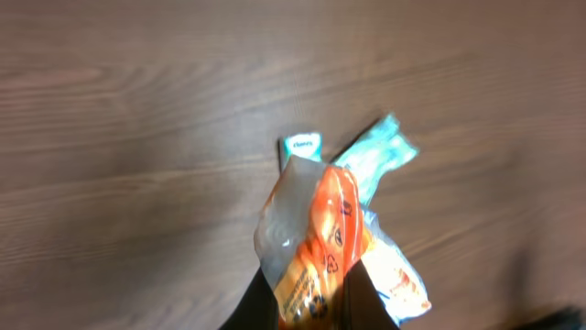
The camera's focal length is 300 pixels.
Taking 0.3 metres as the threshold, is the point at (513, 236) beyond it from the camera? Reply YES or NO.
YES
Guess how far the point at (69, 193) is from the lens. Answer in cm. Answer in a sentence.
Along the camera's viewing axis, the point at (69, 193) is 32.4 centimetres out.
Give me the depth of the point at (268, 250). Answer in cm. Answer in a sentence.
From the viewpoint of this photo, the point at (268, 250) is 7.8 centimetres away.
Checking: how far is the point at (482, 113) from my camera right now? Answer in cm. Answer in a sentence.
The point at (482, 113) lies at roughly 49.6 centimetres from the camera.
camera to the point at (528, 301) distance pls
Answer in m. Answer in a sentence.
The estimated depth of the point at (528, 301) from the camera is 0.540 metres.
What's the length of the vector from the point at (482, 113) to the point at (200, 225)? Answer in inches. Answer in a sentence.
The distance separating the point at (482, 113) and the point at (200, 225) is roughly 18.9 inches.
